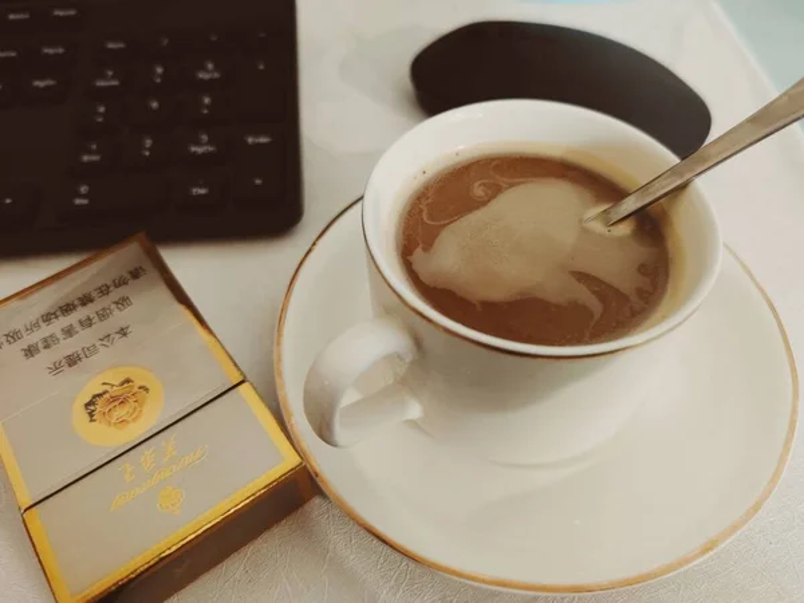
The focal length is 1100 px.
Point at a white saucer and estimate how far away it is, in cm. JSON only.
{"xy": [584, 497], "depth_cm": 27.8}
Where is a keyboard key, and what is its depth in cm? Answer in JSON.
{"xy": [109, 197], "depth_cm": 33.2}
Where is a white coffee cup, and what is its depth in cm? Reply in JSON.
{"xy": [489, 366], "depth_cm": 25.3}
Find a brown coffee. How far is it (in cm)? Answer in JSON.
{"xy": [532, 252], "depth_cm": 29.7}
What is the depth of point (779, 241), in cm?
34.6
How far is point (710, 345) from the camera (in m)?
0.307
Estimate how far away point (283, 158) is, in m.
0.345
